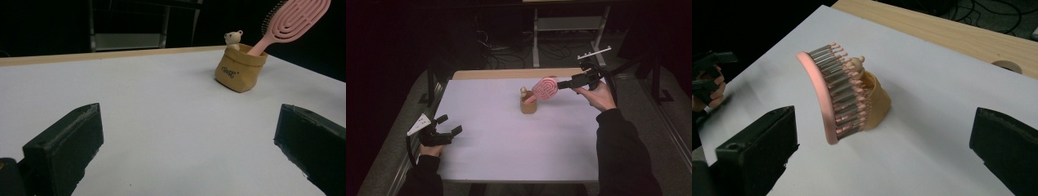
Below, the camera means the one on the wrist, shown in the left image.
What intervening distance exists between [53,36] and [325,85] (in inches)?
58.06

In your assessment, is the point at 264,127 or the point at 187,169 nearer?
the point at 187,169

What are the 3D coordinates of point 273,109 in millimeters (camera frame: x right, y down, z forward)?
(182, 21, 320)

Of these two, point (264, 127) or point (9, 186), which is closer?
point (9, 186)

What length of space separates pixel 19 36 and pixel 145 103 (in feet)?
4.331

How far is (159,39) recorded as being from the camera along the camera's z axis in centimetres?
196.0

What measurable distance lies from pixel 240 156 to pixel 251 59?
183 millimetres

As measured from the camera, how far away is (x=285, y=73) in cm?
51.8

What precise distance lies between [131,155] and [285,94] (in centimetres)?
36.4

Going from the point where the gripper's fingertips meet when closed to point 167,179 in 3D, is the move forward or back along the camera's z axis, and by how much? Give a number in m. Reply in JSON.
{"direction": "forward", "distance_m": 0.057}

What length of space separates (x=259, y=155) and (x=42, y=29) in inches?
56.65

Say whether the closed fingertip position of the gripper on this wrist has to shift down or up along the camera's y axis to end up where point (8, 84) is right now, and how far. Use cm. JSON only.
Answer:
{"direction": "up", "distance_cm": 2.7}

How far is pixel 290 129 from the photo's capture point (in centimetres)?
7.7

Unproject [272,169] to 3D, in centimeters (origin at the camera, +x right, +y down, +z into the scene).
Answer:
(11.4, 8.2, 20.2)

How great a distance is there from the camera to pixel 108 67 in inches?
14.09

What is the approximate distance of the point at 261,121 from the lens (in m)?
0.282

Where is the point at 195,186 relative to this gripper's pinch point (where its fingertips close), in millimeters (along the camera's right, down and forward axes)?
(12, 77, 55)

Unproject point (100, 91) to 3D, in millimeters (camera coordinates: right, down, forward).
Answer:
(-114, -10, 280)

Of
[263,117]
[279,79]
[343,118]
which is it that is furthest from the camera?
[279,79]

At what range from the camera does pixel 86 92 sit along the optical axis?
27.0cm

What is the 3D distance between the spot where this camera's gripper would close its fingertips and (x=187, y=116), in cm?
14.9

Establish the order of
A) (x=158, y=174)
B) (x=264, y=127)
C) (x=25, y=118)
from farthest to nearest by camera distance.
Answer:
(x=264, y=127) > (x=25, y=118) > (x=158, y=174)

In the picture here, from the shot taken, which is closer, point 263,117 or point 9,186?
point 9,186

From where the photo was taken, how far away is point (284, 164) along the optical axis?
211 millimetres

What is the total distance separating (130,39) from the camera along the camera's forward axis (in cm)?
176.6

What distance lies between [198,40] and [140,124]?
1.799 metres

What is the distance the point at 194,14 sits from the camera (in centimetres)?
203.7
